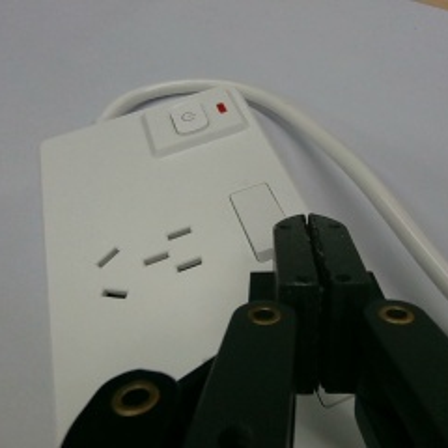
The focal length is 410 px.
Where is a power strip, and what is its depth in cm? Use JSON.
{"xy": [168, 189], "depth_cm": 14.2}
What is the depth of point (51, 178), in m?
0.150
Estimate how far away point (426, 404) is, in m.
0.052
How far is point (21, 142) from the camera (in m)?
0.203
